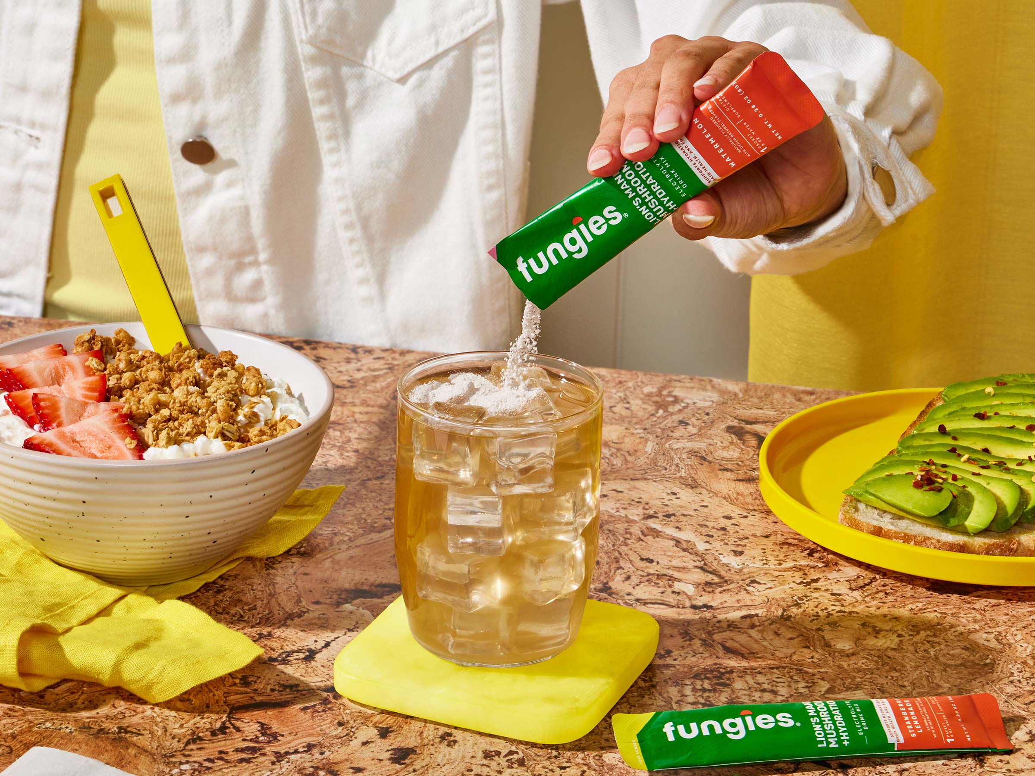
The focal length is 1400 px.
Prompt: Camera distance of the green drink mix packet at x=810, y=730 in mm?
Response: 495 mm

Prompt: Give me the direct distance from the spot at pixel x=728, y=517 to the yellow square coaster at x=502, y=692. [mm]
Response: 195 mm

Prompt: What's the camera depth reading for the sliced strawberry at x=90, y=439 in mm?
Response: 569 mm

